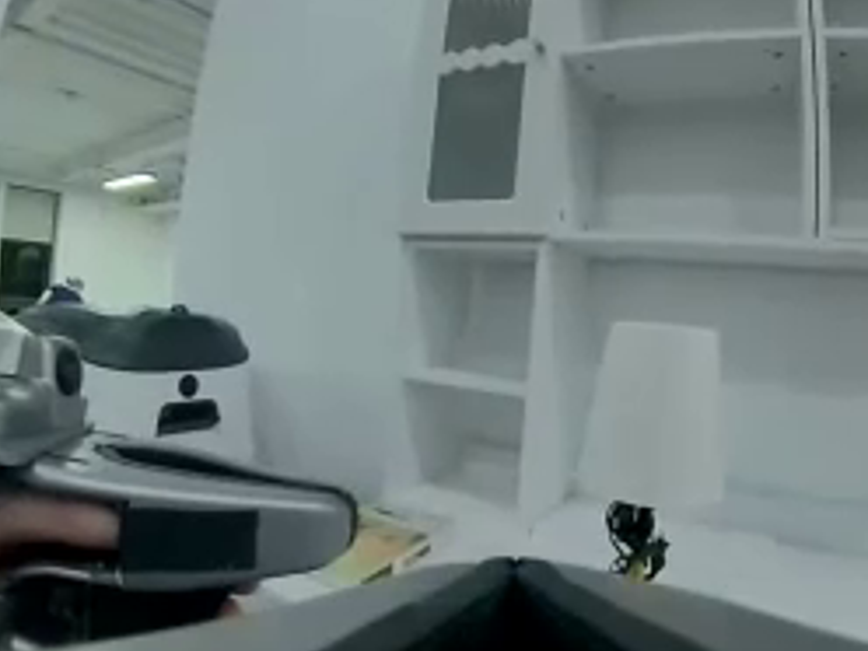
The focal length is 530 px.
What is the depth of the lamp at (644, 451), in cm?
53.8
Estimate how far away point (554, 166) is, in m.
0.868
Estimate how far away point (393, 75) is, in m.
1.340
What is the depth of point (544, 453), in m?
0.915
